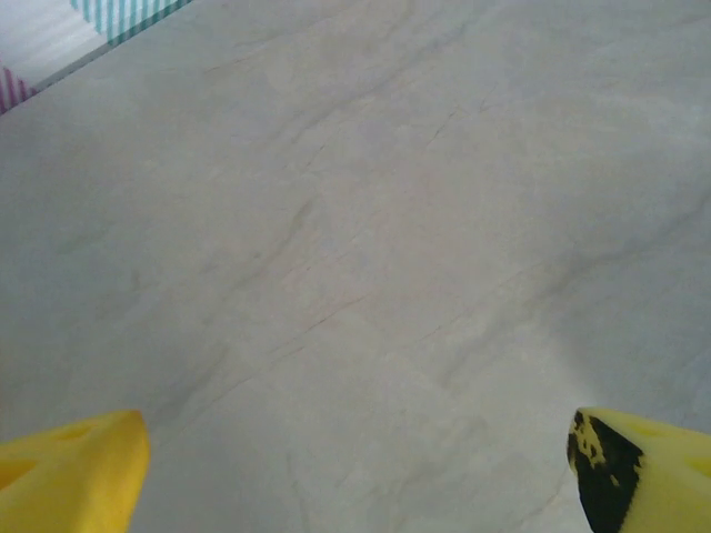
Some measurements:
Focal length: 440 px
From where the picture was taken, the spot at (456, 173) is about 23.7 centimeters away.
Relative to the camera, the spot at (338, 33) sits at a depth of 30.3 centimeters.
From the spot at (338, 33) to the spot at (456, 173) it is 14.6 centimeters.
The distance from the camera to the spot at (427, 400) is 20.0 centimeters.
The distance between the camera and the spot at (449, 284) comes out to 21.7 centimeters.
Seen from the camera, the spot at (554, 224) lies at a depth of 21.1 centimeters.
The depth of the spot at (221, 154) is 29.6 centimeters.
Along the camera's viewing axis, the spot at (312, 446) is 20.9 centimeters out.
